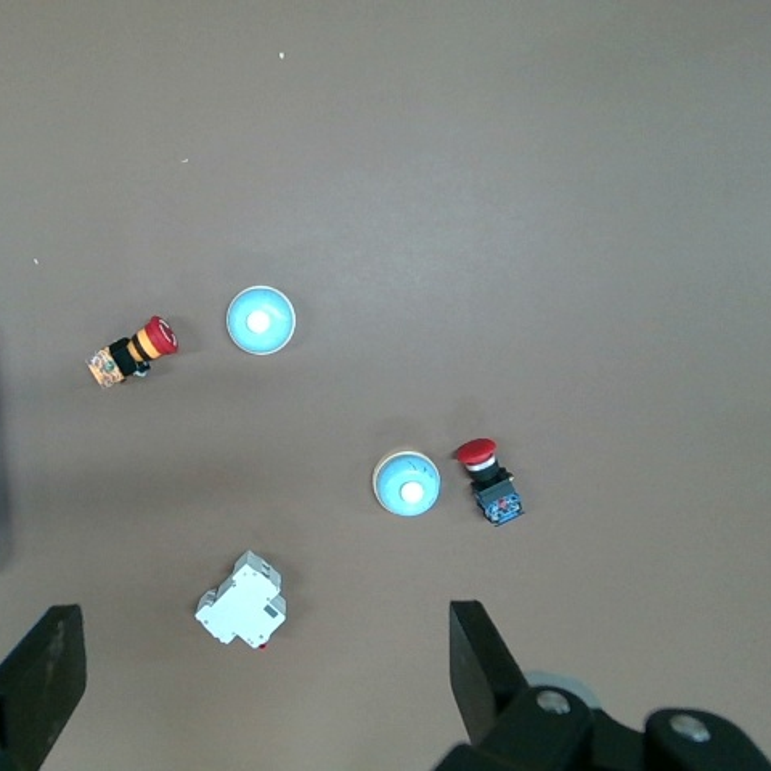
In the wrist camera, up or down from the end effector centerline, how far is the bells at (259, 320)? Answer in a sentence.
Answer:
Looking through the wrist camera, the vertical separation between the gripper's forward line and the bells at (259, 320) is 7.4 cm up.
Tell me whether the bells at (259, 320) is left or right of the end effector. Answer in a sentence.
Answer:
To line up with the bells at (259, 320), the gripper must shift left.
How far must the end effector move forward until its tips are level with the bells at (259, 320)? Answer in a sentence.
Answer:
The along-axis distance from the fingertips to the bells at (259, 320) works out to 39.5 cm.
